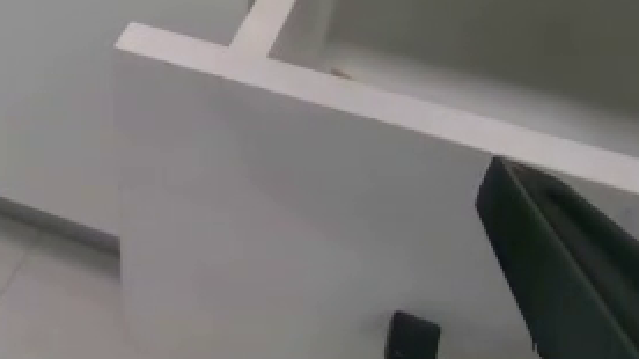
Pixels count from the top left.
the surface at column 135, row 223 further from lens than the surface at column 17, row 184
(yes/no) No.
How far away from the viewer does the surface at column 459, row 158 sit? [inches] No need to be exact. The surface at column 459, row 158 sits about 11in away.
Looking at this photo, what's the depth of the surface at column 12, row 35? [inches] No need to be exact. 22in, roughly.
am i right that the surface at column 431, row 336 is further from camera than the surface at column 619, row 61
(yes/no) No.
